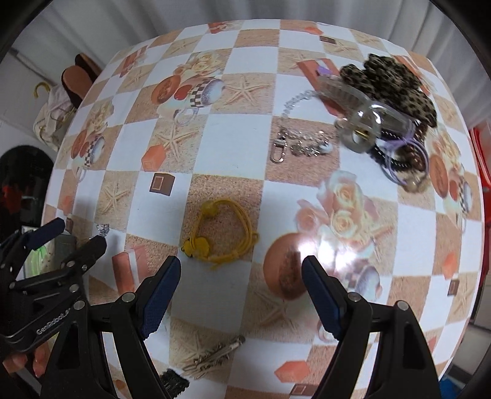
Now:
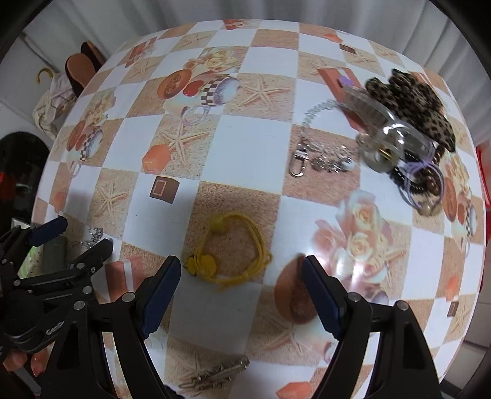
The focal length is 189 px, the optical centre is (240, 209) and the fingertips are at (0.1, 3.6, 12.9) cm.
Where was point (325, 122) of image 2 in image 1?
[303, 111]
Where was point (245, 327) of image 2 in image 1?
[239, 303]
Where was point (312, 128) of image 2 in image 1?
[291, 118]
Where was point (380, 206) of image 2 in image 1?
[362, 184]
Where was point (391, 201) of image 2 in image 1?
[373, 179]
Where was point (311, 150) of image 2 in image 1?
[290, 138]
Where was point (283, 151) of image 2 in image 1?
[264, 141]
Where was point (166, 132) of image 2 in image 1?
[161, 133]
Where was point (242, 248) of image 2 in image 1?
[231, 229]
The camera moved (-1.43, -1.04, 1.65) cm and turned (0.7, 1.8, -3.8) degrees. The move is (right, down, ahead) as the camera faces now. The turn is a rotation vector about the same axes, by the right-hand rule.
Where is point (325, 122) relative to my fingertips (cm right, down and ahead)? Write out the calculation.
Match in image 1: (303, 111)
Lens distortion: too large to triangulate
Depth ≈ 14.6 cm
Right of the camera ≈ 7.7 cm
Down from the camera ≈ -7.9 cm
From the fingertips = (right, down, depth) - fingertips = (7.7, -7.9, 14.6) - (0.1, 3.6, 12.9) = (7.6, -11.5, 1.7) cm
If I closed now, would that point be between the fingertips? no
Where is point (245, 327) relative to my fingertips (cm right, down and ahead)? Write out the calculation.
Match in image 1: (239, 303)
Lens distortion: too large to triangulate
Depth ≈ 12.2 cm
Right of the camera ≈ 0.4 cm
Down from the camera ≈ 8.8 cm
From the fingertips = (right, down, depth) - fingertips = (0.4, 8.8, 12.2) - (0.1, 3.6, 12.9) = (0.3, 5.2, -0.7) cm
If I closed now, would that point be between the fingertips? no
